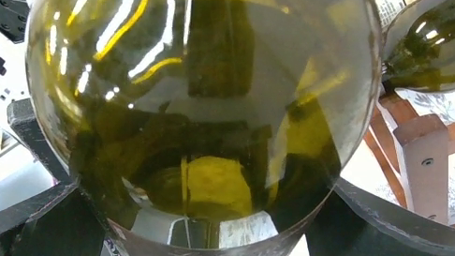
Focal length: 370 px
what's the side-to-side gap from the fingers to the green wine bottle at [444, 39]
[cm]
17 centimeters right
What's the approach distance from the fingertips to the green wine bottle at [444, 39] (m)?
0.12 meters
